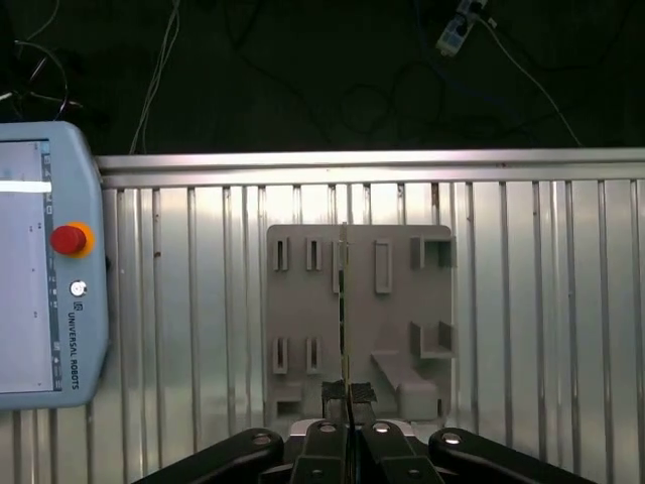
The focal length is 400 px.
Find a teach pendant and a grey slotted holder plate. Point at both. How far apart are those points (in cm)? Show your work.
Teach pendant: pixel (40, 262), depth ≈ 40.6 cm
Grey slotted holder plate: pixel (393, 304), depth ≈ 44.8 cm
Difference in the image plane ≈ 37.3 cm
Depth difference = 44.8 - 40.6 = 4.2 cm
Total distance = sqrt(difference in the image plane^2 + depth difference^2) = sqrt(37.3^2 + 4.2^2) = 37.5 cm
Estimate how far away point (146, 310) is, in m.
0.45
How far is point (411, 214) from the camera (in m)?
0.46
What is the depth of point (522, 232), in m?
0.46
